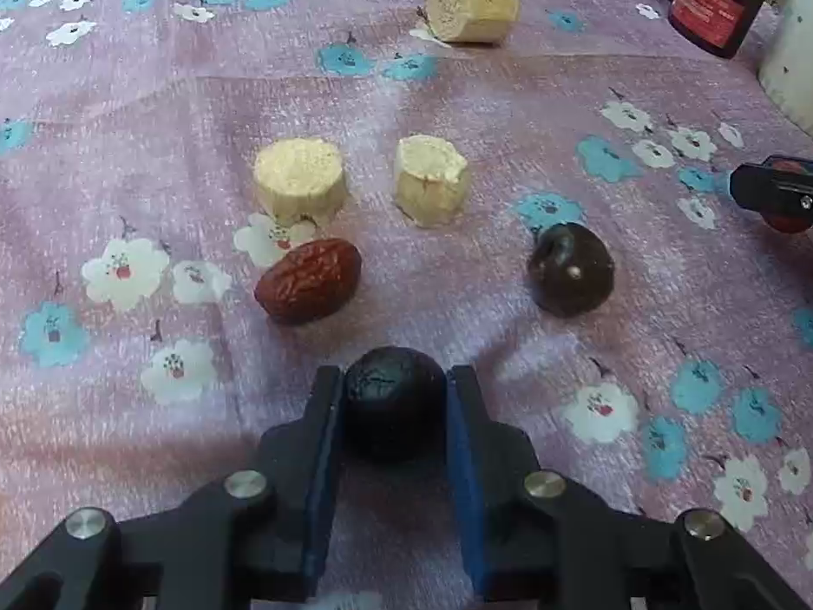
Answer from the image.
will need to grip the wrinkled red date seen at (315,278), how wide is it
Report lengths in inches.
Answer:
roughly 0.8 in
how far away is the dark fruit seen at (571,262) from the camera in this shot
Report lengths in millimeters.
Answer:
About 144 mm from the camera.
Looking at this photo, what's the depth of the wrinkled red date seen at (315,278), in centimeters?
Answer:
Somewhere near 13.8 cm.
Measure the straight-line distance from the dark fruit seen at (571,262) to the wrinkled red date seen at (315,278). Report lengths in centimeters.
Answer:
They're about 7.1 cm apart.
